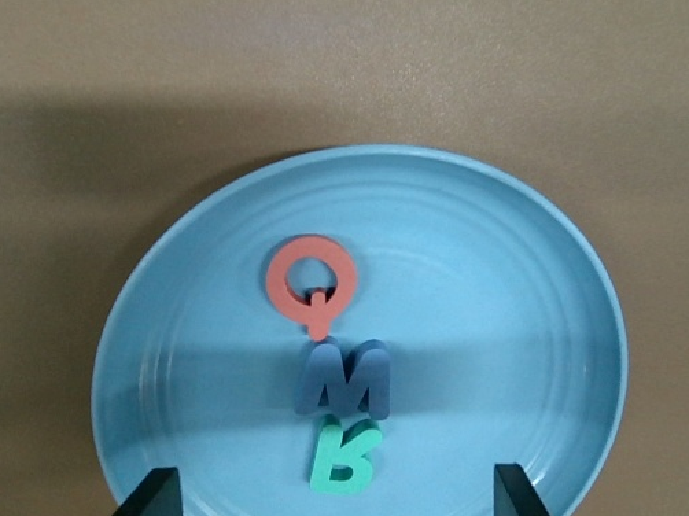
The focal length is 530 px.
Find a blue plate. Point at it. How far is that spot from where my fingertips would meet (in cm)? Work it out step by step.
Where the fingertips would meet: pixel (338, 472), depth ≈ 16.4 cm
Blue plate: pixel (485, 291), depth ≈ 20.7 cm
Forward = object depth − fingertip depth = 20.7 − 16.4 = 4.3 cm
Right of the fingertips ≈ 5.4 cm
Down from the fingertips ≈ -5.5 cm
Straight-line distance = √(forward² + right² + down²) = √(4.3² + 5.4² + (-5.5)²) = 8.8 cm
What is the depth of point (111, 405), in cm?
18.3
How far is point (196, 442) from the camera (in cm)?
20.8
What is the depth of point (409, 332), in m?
0.209
